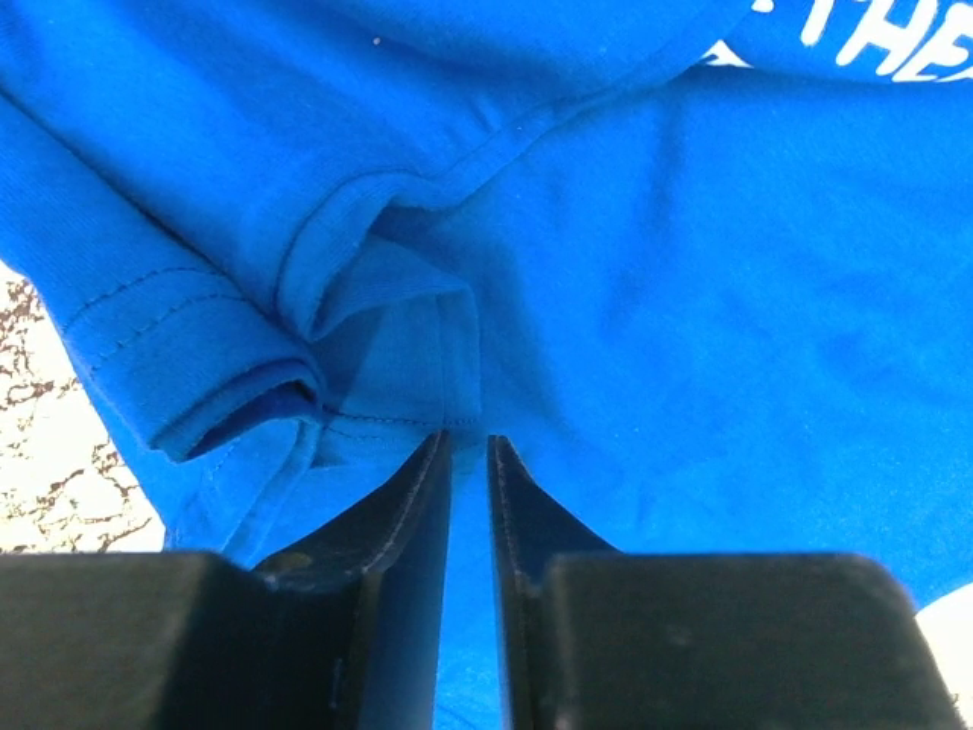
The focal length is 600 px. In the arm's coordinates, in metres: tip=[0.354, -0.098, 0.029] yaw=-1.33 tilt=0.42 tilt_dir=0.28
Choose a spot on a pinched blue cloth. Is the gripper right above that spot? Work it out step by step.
Pinched blue cloth: pixel (649, 242)
Where the gripper would land: (466, 432)
Error right in the picture ≈ 0.042 m
Error up in the picture ≈ 0.050 m
Picture right, in the arm's axes = (cos(yaw), sin(yaw)) = (cos(-1.33), sin(-1.33)) = (0.238, -0.971)
Picture up, in the arm's axes = (-sin(yaw), cos(yaw)) = (0.971, 0.238)
Move = error right × picture right + error up × picture up = 0.042 × (0.238, -0.971) + 0.050 × (0.971, 0.238) = (0.059, -0.029) m
Goal = tip + move = (0.354, -0.098) + (0.059, -0.029) = (0.413, -0.127) m
Length of the move = √(0.059² + (-0.029)²) = 0.066 m
Lined up (within 0.02 m)? 0.066 ≥ 0.02, so no
